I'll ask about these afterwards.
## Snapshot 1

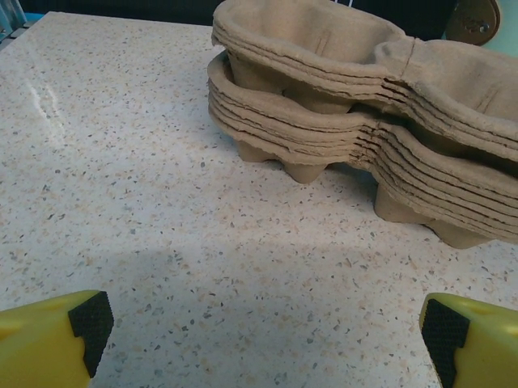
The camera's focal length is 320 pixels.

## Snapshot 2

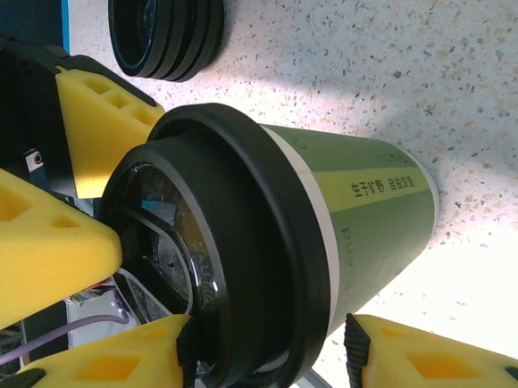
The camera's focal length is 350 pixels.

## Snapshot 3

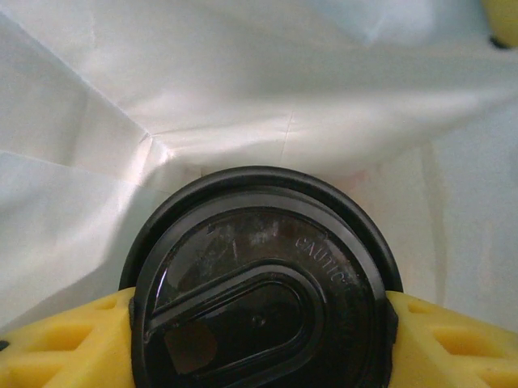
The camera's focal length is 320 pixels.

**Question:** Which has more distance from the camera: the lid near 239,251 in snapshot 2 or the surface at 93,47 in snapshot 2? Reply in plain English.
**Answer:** The surface at 93,47 in snapshot 2, it's more distant.

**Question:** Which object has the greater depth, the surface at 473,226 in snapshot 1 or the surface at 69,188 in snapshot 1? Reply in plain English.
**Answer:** The surface at 69,188 in snapshot 1 lies farther out.

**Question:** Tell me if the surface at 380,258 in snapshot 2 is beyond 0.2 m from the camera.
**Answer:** No.

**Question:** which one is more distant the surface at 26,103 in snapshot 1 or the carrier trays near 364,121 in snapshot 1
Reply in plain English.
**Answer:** Farther: the surface at 26,103 in snapshot 1

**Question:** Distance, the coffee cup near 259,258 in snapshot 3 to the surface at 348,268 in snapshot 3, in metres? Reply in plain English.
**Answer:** Straight line: 0.024 m.

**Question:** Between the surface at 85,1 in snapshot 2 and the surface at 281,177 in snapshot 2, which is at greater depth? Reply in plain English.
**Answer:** The surface at 85,1 in snapshot 2 is deeper.

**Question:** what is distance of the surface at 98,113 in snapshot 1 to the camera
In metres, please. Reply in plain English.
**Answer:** Around 0.261 m.

